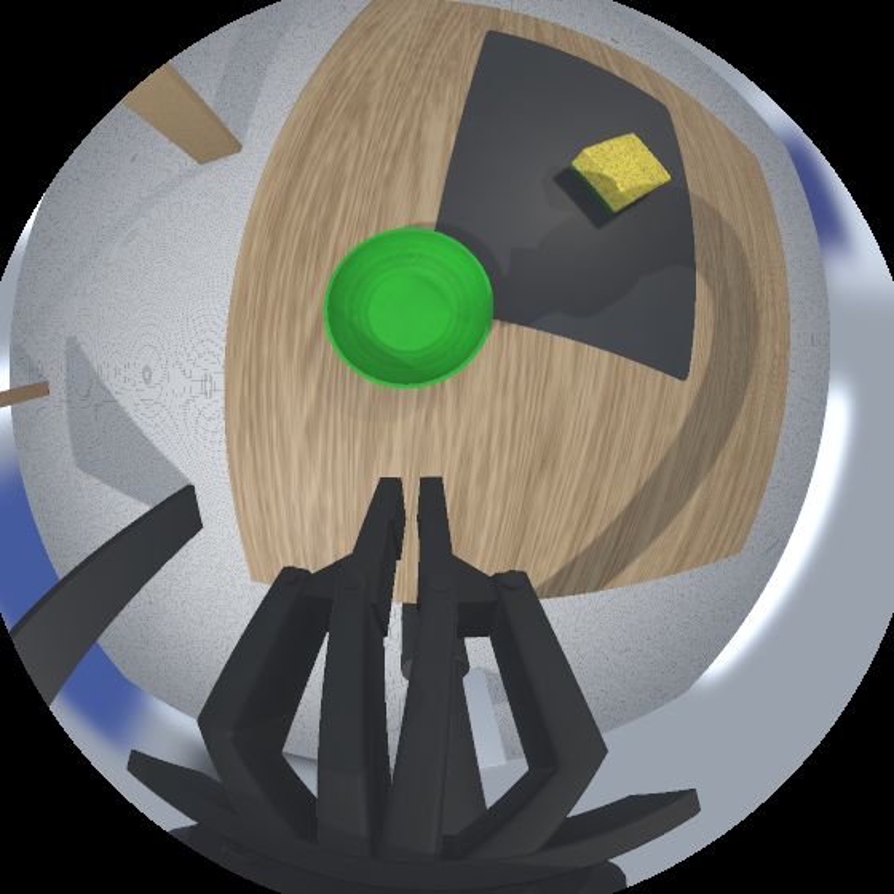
Along the approach direction, how far is the bowl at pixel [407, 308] past the fingertips?
15.7 cm.
Along the approach direction, how far is the sponge past the fingertips?
17.3 cm.
Along the approach direction, how far is the spot at pixel [471, 490] past the fingertips?
13.2 cm.
